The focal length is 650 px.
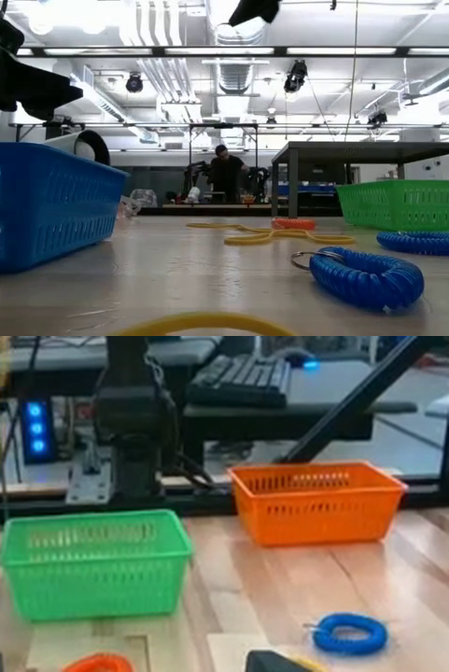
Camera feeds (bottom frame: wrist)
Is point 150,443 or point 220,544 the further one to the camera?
point 150,443

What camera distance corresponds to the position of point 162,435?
0.73 meters

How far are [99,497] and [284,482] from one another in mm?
205

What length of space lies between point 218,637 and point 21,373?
748 millimetres

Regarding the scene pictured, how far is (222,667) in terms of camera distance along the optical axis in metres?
0.44

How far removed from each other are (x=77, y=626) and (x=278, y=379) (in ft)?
2.56

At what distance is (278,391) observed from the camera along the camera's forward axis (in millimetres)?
1077

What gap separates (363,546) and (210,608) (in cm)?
20.4

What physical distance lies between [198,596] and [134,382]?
256mm

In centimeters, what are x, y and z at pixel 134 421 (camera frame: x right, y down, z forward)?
(-9.7, -8.8, 70.1)

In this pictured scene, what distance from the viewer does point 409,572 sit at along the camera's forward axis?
2.009 ft

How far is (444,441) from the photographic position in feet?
2.64

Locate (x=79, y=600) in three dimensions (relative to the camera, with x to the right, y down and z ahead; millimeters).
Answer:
(-111, 74, 492)

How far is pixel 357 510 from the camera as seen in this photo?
2.176 ft

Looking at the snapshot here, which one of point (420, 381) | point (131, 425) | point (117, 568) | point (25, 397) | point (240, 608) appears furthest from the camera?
point (25, 397)

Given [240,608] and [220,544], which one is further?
[220,544]

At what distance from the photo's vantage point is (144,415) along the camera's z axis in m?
0.70

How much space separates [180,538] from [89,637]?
0.385ft

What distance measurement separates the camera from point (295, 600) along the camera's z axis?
1.803 ft

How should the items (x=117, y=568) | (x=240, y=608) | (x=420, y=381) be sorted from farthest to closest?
(x=420, y=381), (x=240, y=608), (x=117, y=568)

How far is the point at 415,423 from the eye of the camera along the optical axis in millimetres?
891

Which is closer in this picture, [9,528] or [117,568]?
[117,568]

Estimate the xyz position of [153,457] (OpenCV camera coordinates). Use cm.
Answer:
(-8.0, -5.1, 73.4)
